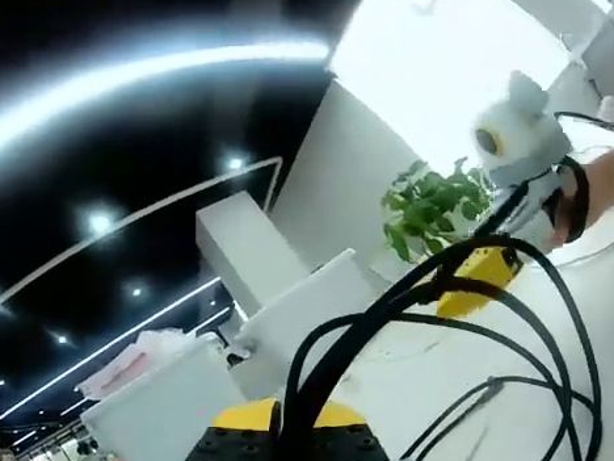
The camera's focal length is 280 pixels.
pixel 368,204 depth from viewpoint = 3294 millimetres.
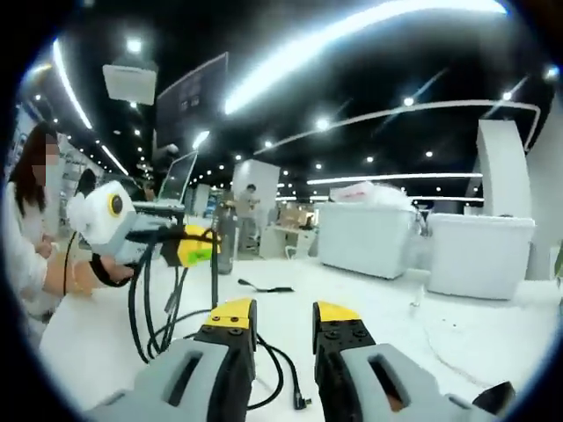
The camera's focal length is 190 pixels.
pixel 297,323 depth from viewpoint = 278 millimetres.
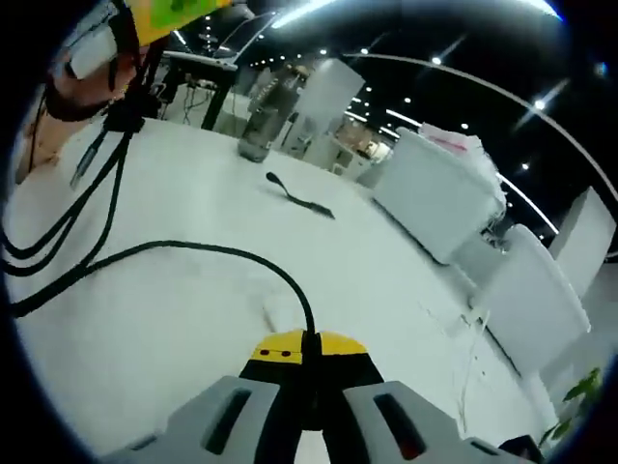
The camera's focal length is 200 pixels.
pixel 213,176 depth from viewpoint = 260 millimetres.
